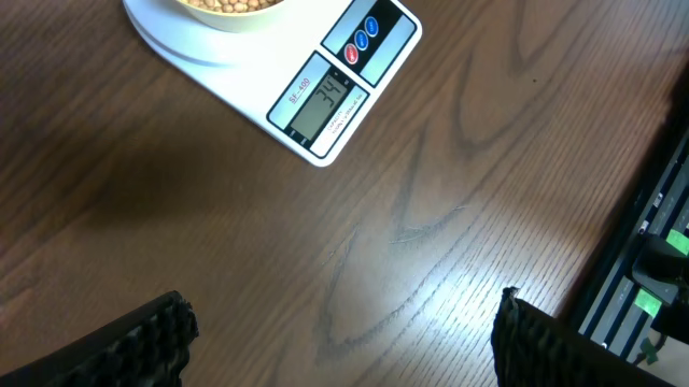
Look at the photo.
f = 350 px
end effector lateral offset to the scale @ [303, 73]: Left 3.4cm
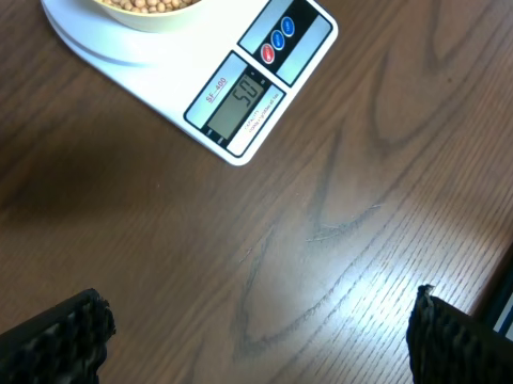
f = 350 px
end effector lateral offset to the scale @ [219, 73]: Left 3.4cm
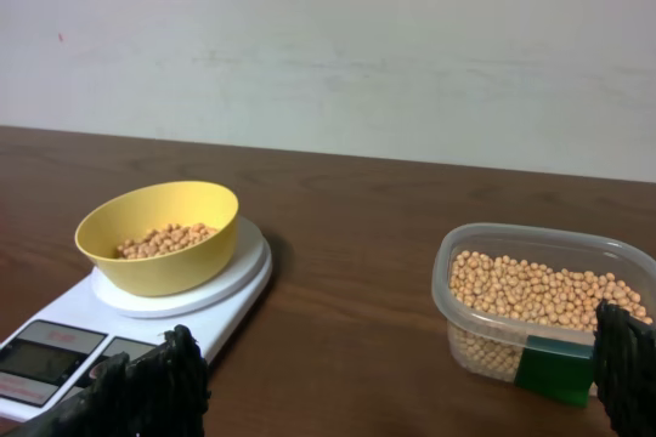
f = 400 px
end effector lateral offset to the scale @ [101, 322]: Left 21.9cm
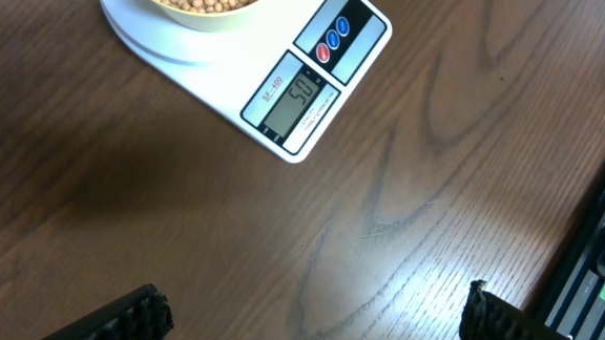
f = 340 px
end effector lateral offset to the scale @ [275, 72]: Left 3.4cm
